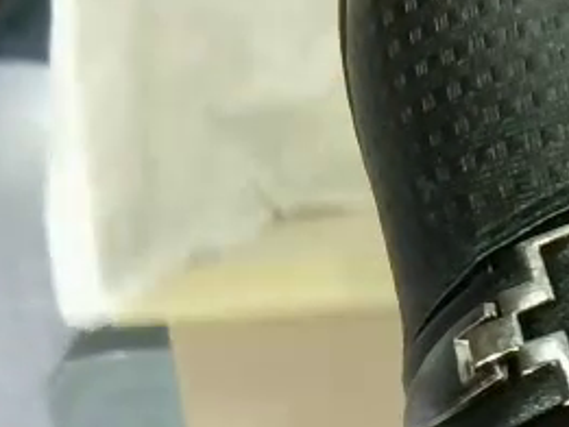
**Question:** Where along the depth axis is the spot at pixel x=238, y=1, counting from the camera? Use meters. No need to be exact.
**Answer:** 0.25 meters

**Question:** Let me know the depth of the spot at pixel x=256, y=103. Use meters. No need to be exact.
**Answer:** 0.27 meters

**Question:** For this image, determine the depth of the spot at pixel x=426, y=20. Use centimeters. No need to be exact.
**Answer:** 12 centimeters

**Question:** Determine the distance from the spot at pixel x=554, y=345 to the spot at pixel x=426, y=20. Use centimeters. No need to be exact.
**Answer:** 5 centimeters

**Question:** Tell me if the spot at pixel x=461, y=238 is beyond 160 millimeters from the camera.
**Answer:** No

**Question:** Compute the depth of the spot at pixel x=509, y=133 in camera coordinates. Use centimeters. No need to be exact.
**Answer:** 11 centimeters

